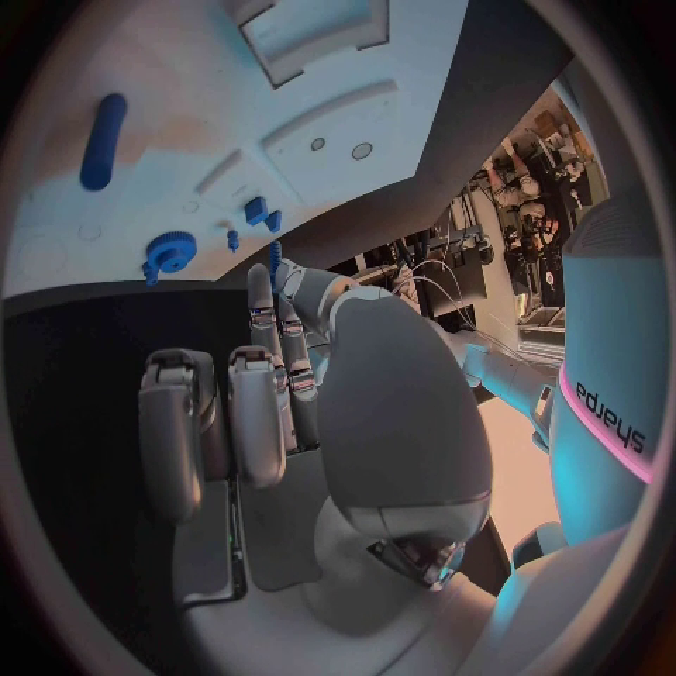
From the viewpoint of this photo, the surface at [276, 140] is 114 mm away.
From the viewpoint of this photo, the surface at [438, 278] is 1308 mm away.
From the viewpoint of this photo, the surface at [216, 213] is 159 mm away.
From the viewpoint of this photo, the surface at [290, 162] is 141 mm away.
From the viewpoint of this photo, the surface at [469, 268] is 1207 mm away.
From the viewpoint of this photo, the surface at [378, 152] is 163 mm away.
